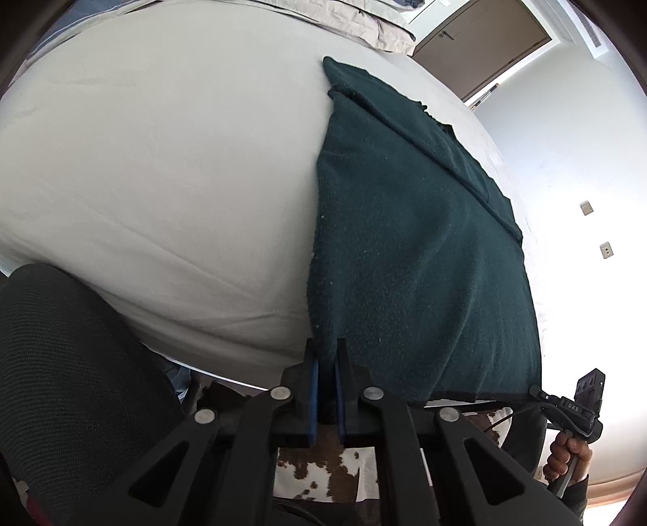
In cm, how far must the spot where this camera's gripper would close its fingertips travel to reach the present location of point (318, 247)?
5.6

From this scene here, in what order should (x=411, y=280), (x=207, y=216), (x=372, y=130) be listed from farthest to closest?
(x=372, y=130) > (x=411, y=280) > (x=207, y=216)

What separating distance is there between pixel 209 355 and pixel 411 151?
298 mm

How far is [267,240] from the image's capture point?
5.40 inches

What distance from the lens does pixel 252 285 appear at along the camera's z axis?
4.99 inches

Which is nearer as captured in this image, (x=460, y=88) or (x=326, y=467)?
(x=326, y=467)

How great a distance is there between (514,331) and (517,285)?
9.9 centimetres

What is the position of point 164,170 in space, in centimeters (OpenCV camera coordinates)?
(-9.6, -6.4, 11.6)

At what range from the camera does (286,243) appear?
0.143m

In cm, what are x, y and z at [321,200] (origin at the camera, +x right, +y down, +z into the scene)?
(-0.2, -5.3, 16.5)

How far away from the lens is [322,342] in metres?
0.117

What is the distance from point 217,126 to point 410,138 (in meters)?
0.238

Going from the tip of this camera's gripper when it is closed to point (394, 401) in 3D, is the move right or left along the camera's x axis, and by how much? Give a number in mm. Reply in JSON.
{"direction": "right", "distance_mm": 23}

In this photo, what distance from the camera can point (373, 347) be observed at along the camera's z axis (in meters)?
0.145

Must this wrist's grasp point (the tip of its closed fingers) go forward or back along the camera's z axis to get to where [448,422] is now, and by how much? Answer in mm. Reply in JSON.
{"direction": "back", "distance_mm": 72}

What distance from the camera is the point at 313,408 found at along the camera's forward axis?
7.4 centimetres

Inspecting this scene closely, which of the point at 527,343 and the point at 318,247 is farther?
the point at 527,343

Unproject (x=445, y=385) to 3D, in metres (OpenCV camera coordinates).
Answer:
(0.098, 0.088, 0.170)

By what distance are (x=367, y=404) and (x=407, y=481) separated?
33 mm

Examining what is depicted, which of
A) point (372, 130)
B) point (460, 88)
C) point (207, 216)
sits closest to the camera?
point (207, 216)

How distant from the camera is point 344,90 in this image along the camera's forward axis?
0.237m

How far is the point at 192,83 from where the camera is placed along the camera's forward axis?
0.150 metres

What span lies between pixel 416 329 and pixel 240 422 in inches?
5.37

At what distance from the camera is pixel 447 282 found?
20.0cm

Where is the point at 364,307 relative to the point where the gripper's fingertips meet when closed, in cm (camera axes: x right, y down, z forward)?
(2.5, -1.6, 2.0)

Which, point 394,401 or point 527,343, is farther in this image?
point 527,343

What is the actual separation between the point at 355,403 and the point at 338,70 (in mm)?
396
